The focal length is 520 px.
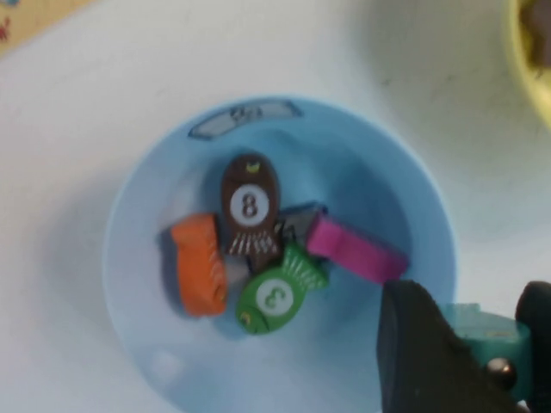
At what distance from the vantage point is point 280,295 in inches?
7.97

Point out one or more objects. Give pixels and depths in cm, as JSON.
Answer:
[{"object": "light blue bowl", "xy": [139, 198], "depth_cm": 18.4}]

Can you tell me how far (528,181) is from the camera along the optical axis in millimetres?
204

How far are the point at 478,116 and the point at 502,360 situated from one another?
12.6cm

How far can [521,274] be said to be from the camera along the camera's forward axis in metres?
0.209

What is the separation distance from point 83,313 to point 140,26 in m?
0.122

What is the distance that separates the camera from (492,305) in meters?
0.212

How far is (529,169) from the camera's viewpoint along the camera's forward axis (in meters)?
0.203

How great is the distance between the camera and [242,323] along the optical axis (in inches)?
8.12

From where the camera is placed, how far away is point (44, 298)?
226 mm

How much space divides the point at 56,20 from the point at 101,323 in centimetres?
12.5

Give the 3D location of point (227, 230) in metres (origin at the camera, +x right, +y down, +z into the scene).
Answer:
(-0.017, 0.007, 0.208)

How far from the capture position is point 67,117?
21.2cm

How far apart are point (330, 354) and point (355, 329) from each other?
14mm

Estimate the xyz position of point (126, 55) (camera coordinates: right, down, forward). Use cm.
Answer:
(-5.7, -6.3, 20.8)
